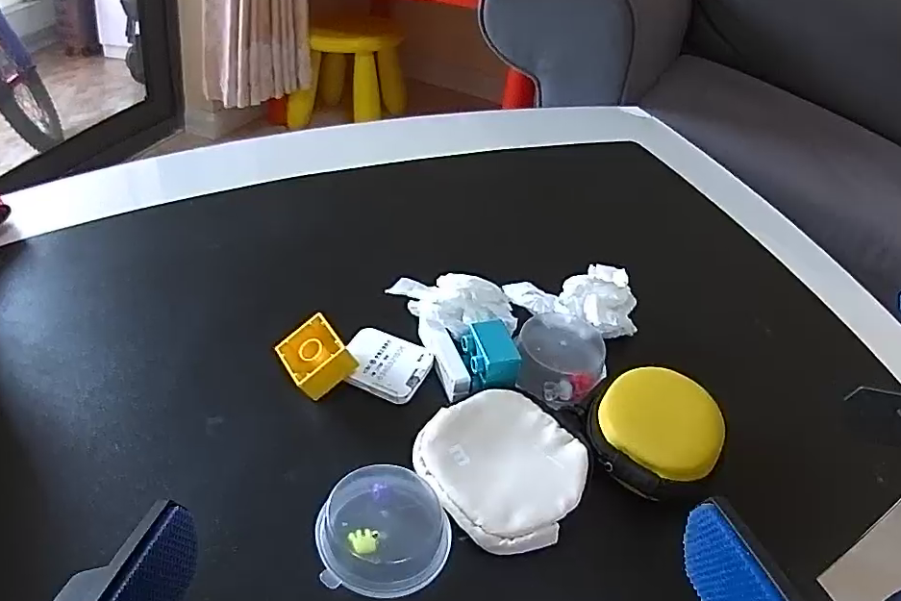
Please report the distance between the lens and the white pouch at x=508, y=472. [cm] 27 centimeters
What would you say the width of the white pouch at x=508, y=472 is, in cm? 8 centimeters
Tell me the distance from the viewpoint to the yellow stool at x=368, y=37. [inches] 53 inches
